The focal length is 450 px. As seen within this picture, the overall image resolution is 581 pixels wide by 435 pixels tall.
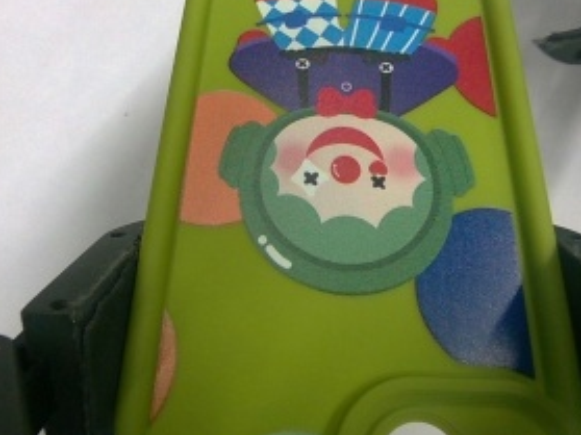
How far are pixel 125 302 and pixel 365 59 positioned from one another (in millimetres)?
63

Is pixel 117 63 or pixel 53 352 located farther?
pixel 117 63

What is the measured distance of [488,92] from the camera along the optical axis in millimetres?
86

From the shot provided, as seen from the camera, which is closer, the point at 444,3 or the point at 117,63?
the point at 444,3

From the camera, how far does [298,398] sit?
69mm

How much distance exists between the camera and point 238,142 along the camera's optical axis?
0.084 meters

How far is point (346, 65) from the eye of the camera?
0.291 feet

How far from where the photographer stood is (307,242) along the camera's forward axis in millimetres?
77

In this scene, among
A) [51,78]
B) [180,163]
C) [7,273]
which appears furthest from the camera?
[51,78]

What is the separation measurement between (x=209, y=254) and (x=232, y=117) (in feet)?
0.088

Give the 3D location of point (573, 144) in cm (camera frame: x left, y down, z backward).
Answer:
(-12.3, -3.2, -19.3)

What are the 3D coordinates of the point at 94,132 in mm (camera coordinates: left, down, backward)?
(76, -33, -177)

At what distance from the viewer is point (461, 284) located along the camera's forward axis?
75 mm

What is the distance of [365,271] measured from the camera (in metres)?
0.075

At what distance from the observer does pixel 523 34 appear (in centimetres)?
21.1

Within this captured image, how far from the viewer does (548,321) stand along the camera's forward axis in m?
0.071

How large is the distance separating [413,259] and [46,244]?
137 mm

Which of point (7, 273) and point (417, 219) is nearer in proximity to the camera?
point (417, 219)

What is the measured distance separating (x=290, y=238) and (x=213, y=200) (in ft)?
0.050

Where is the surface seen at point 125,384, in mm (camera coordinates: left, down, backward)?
(25, 26, -70)

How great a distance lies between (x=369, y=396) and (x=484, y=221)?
36 mm

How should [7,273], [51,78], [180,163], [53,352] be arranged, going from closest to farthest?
[53,352], [180,163], [7,273], [51,78]

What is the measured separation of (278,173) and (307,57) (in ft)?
0.085
